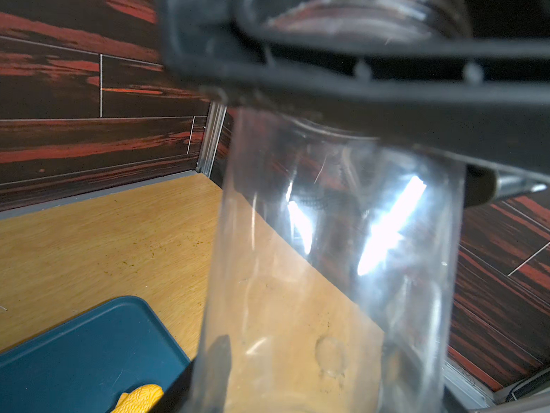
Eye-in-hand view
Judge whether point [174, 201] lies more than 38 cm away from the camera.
Yep.
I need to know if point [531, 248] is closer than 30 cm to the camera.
Nope.
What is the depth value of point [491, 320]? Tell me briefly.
It's about 47.6 cm away.
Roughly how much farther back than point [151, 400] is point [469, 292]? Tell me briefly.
I'd say 16.8 cm.
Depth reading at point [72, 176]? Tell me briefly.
Point [72, 176] sits about 52.5 cm away.
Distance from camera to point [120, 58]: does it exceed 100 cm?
Nope.
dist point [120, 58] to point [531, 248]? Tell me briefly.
Best guess: 84.8 cm.
